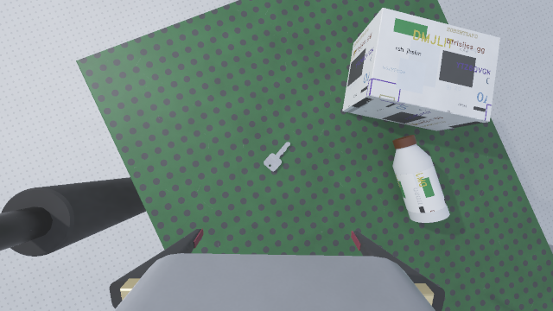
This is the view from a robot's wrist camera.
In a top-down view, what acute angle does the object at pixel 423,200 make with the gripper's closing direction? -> ~71°
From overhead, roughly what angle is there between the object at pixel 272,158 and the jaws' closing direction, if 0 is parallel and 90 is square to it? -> ~50°
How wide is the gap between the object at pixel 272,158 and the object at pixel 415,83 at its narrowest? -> ~3.9 inches
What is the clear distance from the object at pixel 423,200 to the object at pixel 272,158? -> ~6.2 inches
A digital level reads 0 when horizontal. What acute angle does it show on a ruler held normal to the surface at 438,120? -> ~0°
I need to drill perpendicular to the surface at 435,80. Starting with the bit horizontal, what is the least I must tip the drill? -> ~90°
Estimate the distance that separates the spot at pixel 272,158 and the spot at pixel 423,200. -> ~8.9 inches
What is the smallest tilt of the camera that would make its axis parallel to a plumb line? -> ~6°
